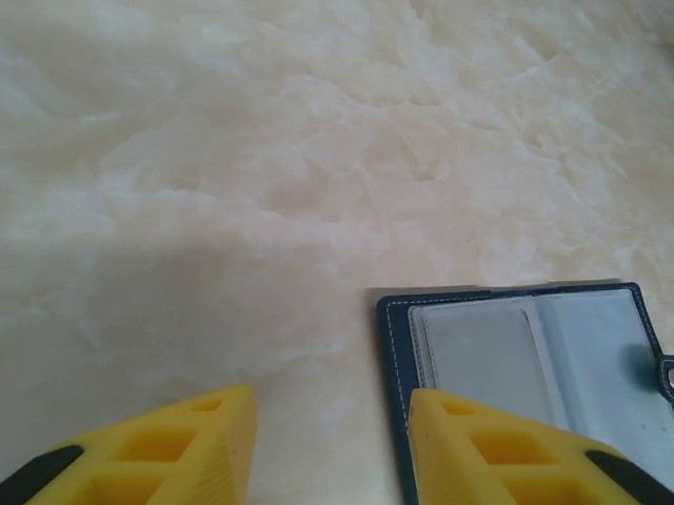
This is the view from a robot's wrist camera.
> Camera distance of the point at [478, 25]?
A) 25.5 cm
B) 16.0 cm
A
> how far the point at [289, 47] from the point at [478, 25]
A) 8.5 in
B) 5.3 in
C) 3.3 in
B
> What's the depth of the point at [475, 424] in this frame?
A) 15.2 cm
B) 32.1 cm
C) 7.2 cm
C
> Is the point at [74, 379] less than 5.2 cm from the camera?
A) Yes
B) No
B
